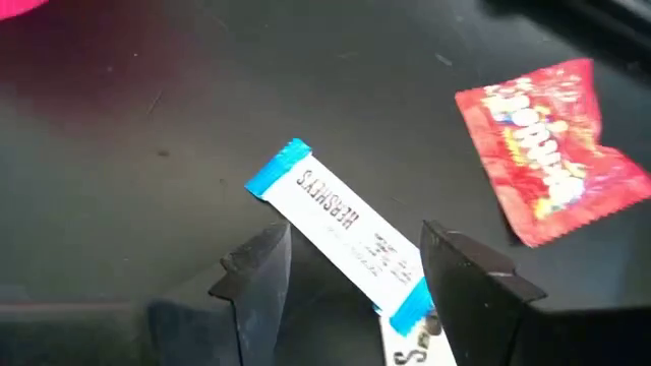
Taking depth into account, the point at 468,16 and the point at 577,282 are 152 millimetres apart.
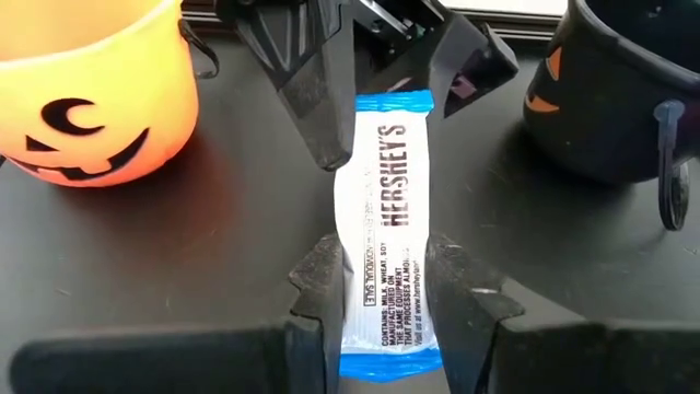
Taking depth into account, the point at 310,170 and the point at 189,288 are 142 millimetres apart.
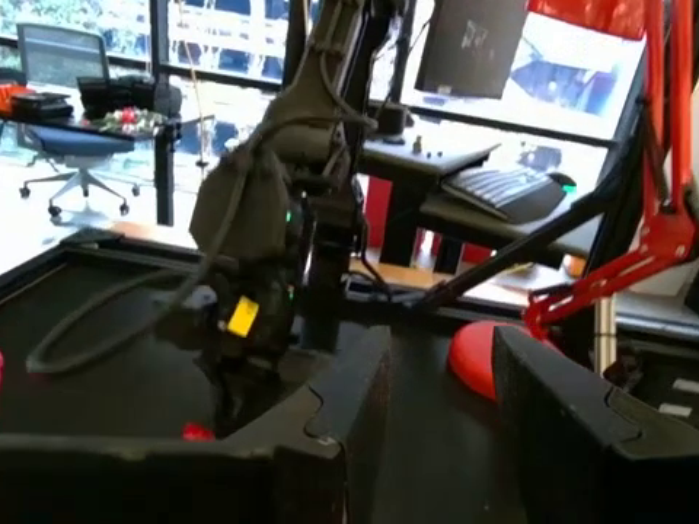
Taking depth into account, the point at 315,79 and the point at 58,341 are 379 millimetres apart.
